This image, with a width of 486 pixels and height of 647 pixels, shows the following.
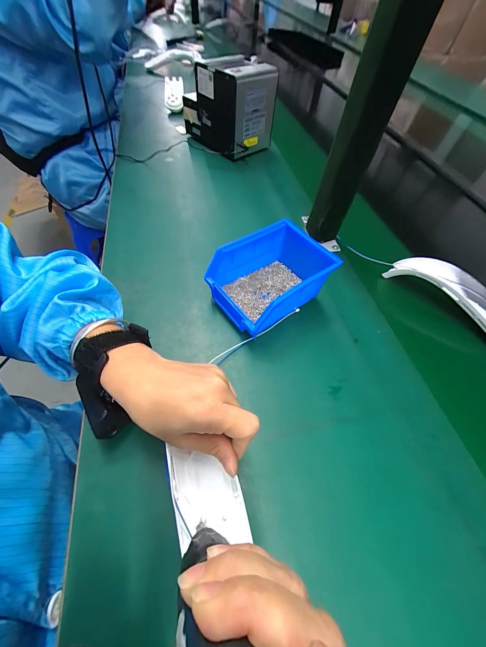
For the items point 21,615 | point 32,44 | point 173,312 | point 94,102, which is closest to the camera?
point 21,615

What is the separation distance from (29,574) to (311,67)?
1.880 meters

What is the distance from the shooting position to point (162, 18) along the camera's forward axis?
1.157 metres

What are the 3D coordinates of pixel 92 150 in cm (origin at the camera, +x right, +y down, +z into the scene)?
(-41.4, -47.6, 68.2)

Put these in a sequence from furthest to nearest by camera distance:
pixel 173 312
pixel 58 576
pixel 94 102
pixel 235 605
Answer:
pixel 94 102 > pixel 173 312 > pixel 58 576 > pixel 235 605

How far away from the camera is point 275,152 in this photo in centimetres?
64.5

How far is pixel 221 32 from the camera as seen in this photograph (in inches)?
53.39

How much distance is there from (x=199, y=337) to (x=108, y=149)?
27.58 inches

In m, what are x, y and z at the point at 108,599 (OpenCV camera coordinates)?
(-0.101, 0.208, 0.187)

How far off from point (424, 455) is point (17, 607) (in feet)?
1.163

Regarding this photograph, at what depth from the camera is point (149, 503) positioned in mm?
224

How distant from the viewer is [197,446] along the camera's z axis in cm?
19.3

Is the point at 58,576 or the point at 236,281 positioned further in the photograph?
the point at 236,281

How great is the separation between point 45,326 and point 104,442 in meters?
0.122

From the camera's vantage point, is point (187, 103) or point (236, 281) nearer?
point (236, 281)

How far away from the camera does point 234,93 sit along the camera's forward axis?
49.6 centimetres

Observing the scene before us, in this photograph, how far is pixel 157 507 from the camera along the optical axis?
223mm

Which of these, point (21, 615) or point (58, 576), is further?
point (58, 576)

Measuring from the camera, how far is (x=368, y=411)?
283 mm

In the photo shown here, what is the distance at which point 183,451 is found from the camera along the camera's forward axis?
0.218 m

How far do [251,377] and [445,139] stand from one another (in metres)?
1.990

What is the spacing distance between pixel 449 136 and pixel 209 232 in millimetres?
1791

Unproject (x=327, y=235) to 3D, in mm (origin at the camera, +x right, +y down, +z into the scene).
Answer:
(152, -158, 445)
